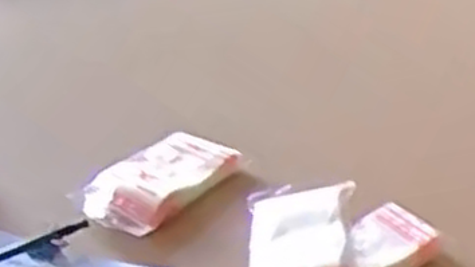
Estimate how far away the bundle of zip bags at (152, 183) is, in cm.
91.3
